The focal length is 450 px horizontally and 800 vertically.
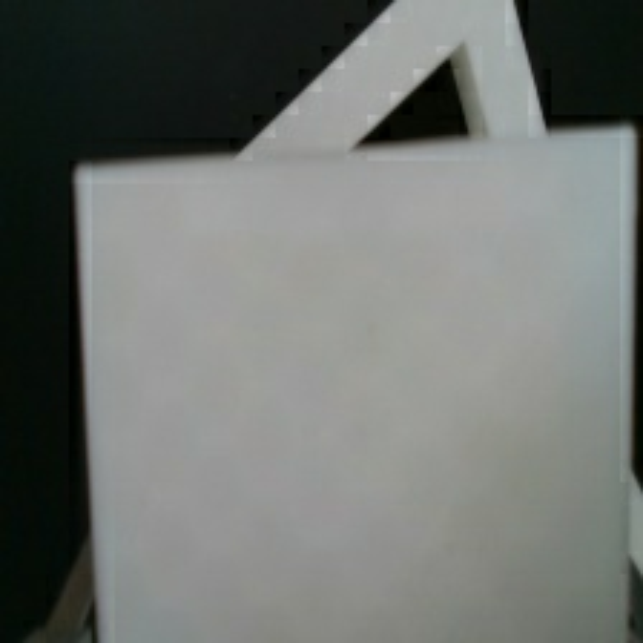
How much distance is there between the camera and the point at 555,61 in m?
0.217

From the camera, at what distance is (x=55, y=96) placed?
0.224m

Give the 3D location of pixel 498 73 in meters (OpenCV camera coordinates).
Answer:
(0.069, -0.055, 0.182)

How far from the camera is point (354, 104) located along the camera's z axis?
0.186 m

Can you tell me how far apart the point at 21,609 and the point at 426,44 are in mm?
265

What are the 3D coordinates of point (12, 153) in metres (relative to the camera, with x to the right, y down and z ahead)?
(-0.157, -0.046, 0.227)

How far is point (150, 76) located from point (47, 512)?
14.3 centimetres

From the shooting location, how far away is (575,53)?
0.216 meters

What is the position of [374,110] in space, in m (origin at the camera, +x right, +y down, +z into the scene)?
(0.020, -0.048, 0.186)

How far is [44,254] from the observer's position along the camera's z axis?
231 millimetres

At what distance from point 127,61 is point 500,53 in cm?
17.2

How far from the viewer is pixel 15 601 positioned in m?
0.247

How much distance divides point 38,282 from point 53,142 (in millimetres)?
41

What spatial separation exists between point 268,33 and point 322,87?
47mm

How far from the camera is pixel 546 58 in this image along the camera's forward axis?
0.217 meters

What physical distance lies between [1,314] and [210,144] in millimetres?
121

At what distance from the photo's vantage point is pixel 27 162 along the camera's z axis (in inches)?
8.95

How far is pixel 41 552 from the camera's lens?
0.807 ft
